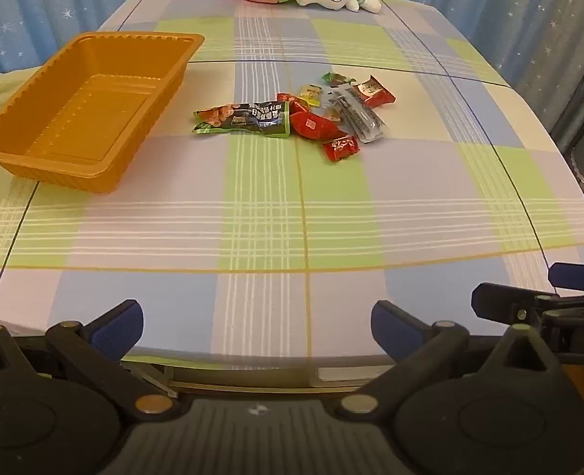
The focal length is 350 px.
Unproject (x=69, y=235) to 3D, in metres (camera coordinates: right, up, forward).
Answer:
(-0.216, -0.001, 0.293)

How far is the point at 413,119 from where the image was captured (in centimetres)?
44.3

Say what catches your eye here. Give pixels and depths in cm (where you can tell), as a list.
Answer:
- checked tablecloth (266, 221): 32.8 cm
- orange tray (31, 156)

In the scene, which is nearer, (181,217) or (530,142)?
(181,217)

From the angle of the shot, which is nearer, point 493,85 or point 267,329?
point 267,329

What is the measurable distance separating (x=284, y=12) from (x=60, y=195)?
21.50 inches

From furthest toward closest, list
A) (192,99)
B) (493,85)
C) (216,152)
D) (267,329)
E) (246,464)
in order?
(493,85) → (192,99) → (216,152) → (267,329) → (246,464)

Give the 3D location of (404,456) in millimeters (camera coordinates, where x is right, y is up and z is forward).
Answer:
(19, -36, 48)

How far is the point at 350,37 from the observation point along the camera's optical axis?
558mm

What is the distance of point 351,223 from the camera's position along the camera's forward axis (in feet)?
1.108

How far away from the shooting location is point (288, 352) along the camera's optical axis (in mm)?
265

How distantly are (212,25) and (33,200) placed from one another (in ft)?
1.453

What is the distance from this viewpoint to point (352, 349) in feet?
0.889

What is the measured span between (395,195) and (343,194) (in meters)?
0.059

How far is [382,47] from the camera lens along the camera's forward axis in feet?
1.807

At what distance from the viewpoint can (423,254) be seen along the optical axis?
327 millimetres

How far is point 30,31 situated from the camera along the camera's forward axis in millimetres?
749

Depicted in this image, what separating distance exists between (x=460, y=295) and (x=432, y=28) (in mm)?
642
